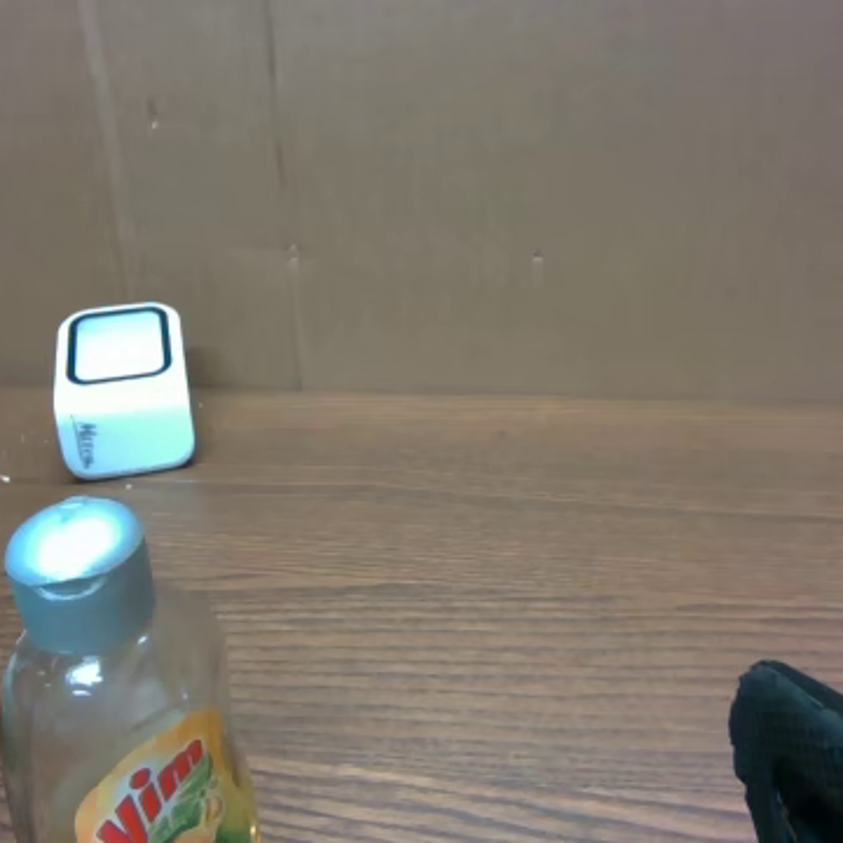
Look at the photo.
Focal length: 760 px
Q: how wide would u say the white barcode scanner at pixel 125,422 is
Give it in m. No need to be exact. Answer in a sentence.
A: The physical width of the white barcode scanner at pixel 125,422 comes out to 0.09 m.
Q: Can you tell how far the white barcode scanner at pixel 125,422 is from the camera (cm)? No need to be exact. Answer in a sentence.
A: Looking through the camera, the white barcode scanner at pixel 125,422 is about 51 cm away.
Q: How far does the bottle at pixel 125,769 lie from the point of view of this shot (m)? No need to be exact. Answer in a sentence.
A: The z-distance from the camera to the bottle at pixel 125,769 is 0.18 m.
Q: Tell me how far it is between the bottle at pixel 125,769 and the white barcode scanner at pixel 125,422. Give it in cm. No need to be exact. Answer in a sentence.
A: The actual distance between the bottle at pixel 125,769 and the white barcode scanner at pixel 125,422 is close to 36 cm.
